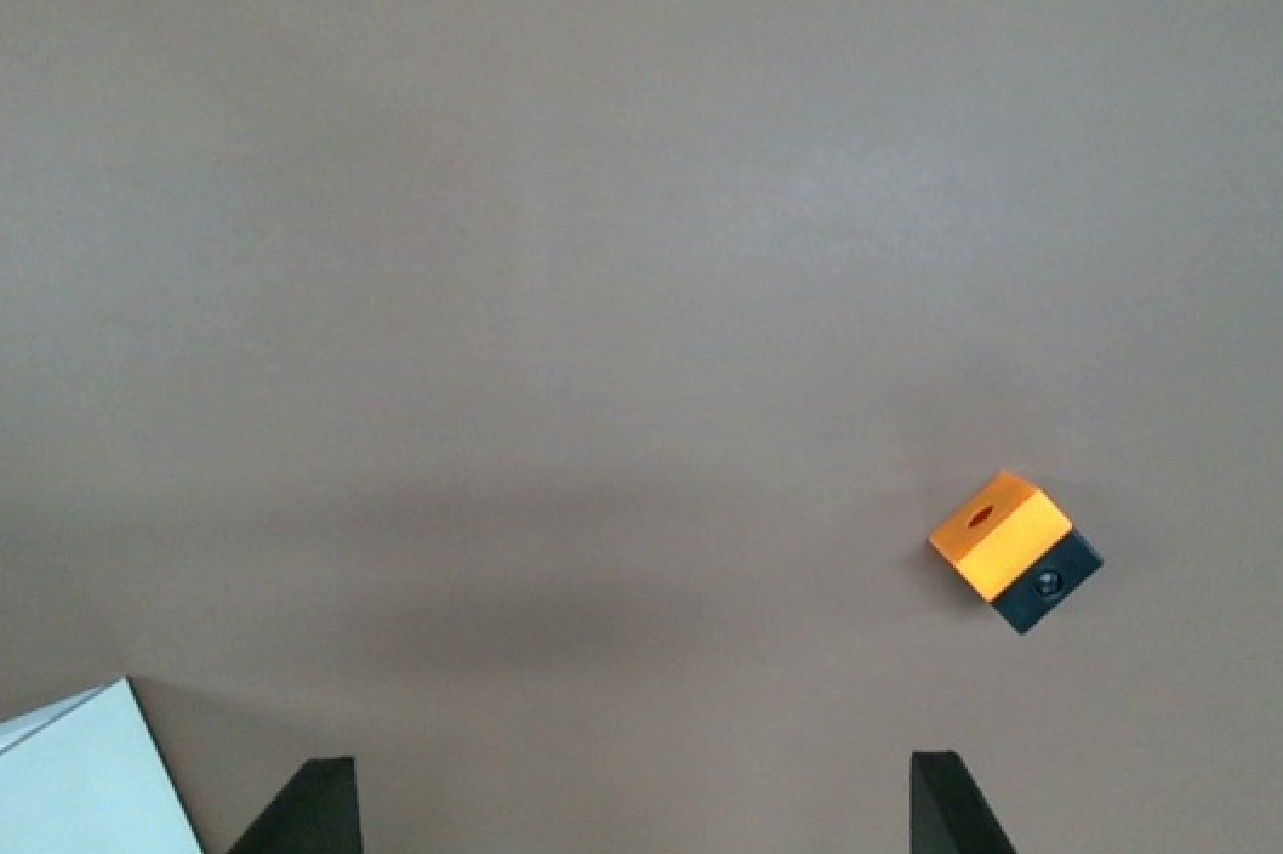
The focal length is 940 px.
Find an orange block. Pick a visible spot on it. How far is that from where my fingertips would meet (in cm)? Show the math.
Where the fingertips would meet: at (634, 767), depth ≈ 16.4 cm
Orange block: at (1012, 525), depth ≈ 58.6 cm
Ahead = object depth − fingertip depth = 58.6 − 16.4 = 42.2 cm
Right of the fingertips ≈ 20.8 cm
Down from the fingertips ≈ 0.2 cm
Total distance = √(ahead² + right² + down²) = √(42.2² + 20.8² + 0.2²) = 47.0 cm
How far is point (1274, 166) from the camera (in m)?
0.628
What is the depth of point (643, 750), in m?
0.683
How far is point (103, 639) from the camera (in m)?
0.678
